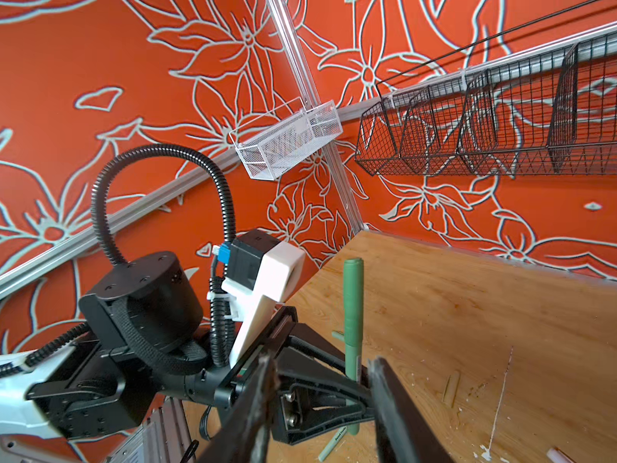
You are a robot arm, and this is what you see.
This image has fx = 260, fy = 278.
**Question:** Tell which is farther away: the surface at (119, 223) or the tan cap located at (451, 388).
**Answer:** surface at (119, 223)

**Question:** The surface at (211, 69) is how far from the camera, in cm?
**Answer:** 64.7

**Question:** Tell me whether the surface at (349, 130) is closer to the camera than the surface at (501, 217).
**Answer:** No

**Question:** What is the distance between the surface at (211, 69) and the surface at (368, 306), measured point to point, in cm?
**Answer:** 67.8

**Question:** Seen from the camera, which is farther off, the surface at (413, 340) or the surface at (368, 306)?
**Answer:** surface at (368, 306)

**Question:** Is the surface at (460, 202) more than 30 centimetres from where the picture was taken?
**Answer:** Yes

